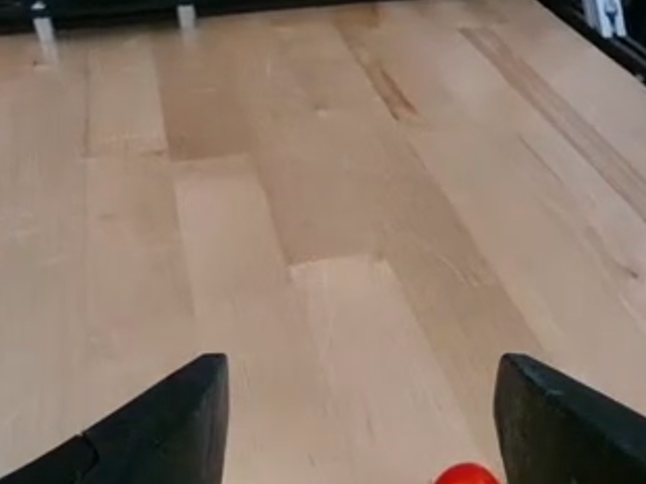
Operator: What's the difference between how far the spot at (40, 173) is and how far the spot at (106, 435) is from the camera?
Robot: About 11.8 inches
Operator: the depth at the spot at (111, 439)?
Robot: About 2.8 inches
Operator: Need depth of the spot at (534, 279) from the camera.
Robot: About 12.5 inches
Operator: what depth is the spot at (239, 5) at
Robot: About 21.4 inches
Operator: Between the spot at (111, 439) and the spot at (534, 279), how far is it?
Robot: About 10.8 inches
